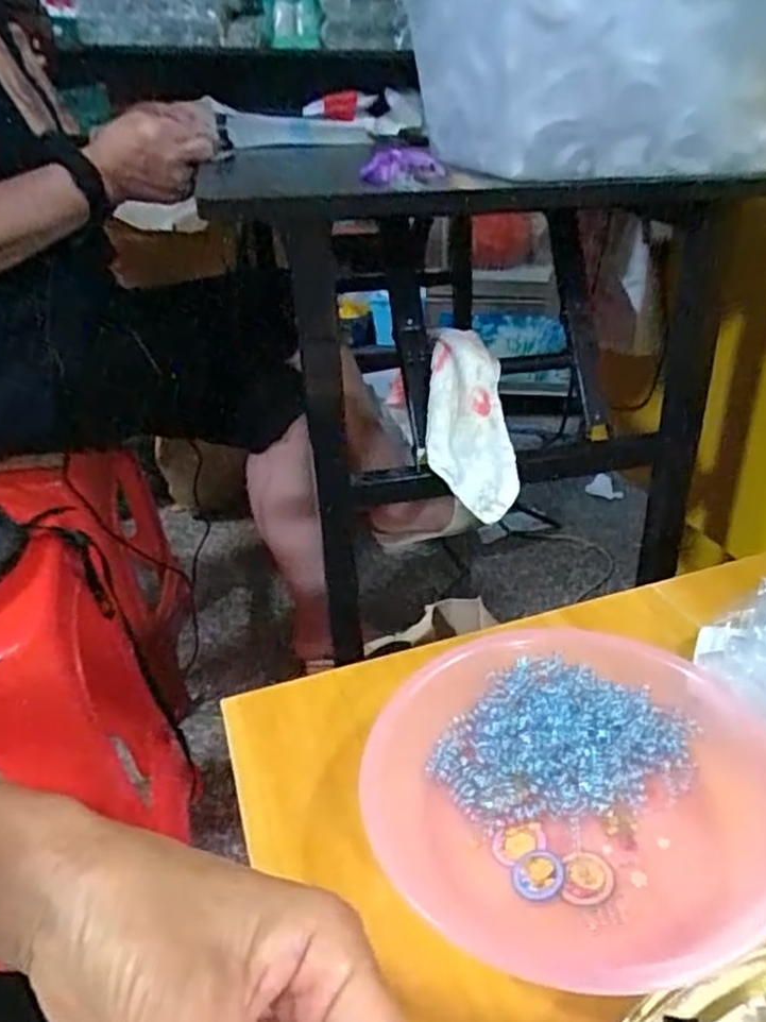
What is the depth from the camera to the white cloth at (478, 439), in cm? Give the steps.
Edge pixels: (449, 329), (485, 525)
True size across the view ~ 17.8 cm
Apparent size = sqrt((485 - 449)**2 + (525 - 329)**2) = 199 px
Focal length ~ 730 px
Depth = focal length * true size / apparent size = 730 * 17.8 / 199 = 65.3 cm
